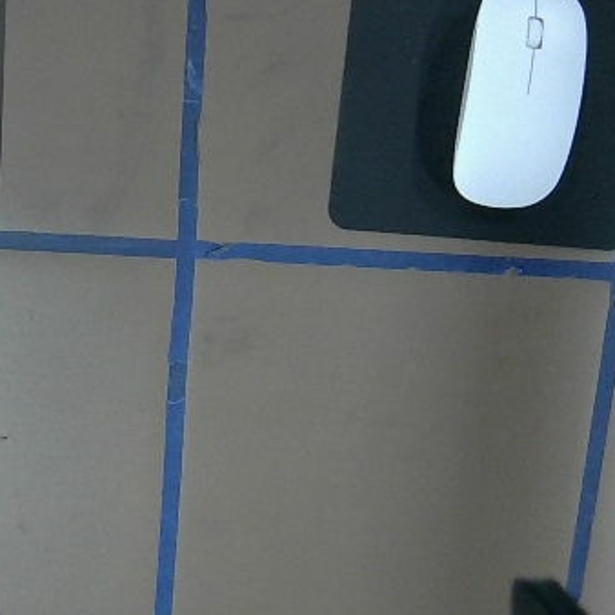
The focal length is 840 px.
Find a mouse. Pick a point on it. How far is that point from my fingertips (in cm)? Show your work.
Where the fingertips would meet: pixel (249, 608), depth ≈ 16.0 cm
Mouse: pixel (528, 51), depth ≈ 41.5 cm
Forward = object depth - fingertip depth = 41.5 - 16.0 = 25.5 cm
Right of the fingertips ≈ 15.5 cm
Down from the fingertips ≈ -17.9 cm
Distance = sqrt(forward^2 + right^2 + down^2) = sqrt(25.5^2 + 15.5^2 + (-17.9)^2) = 34.8 cm
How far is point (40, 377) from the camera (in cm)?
46.3
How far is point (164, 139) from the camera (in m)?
0.44
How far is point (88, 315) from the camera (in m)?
0.46
